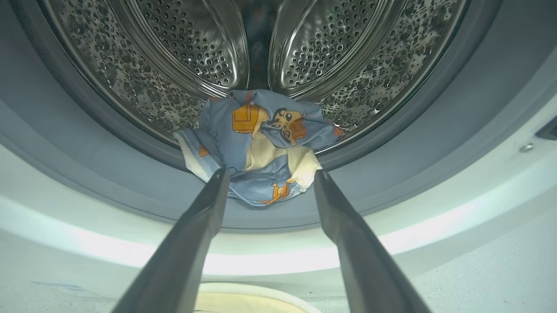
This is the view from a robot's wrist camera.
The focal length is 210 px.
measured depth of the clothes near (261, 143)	23.3 centimetres
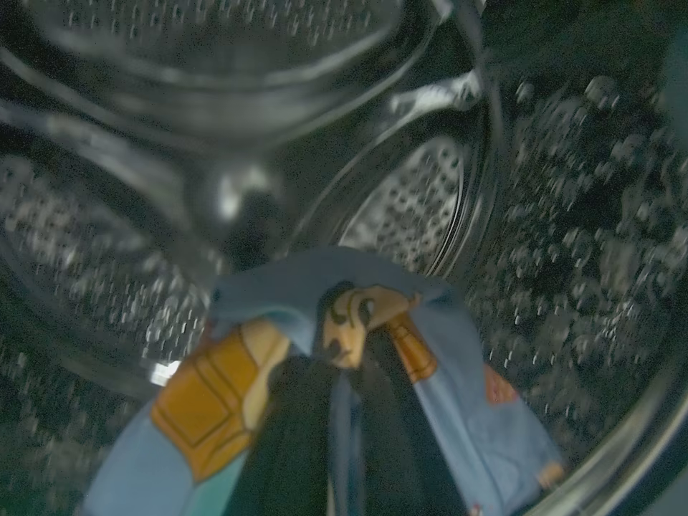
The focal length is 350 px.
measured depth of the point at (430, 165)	34.3 centimetres
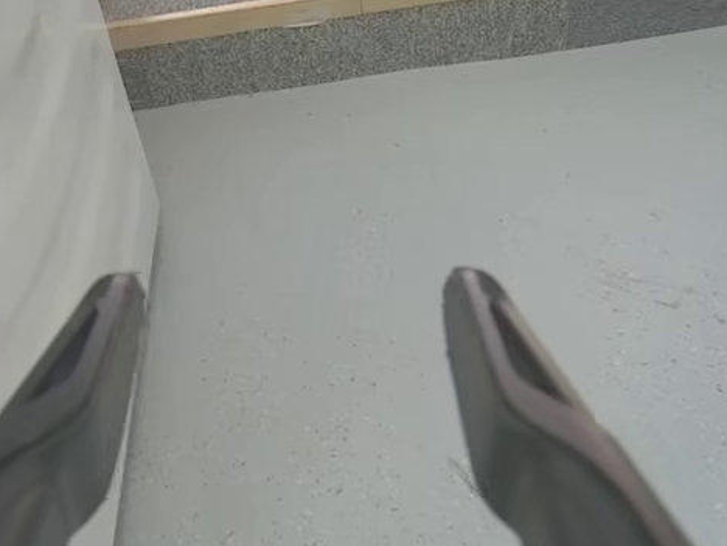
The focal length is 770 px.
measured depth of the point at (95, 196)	58.3 centimetres
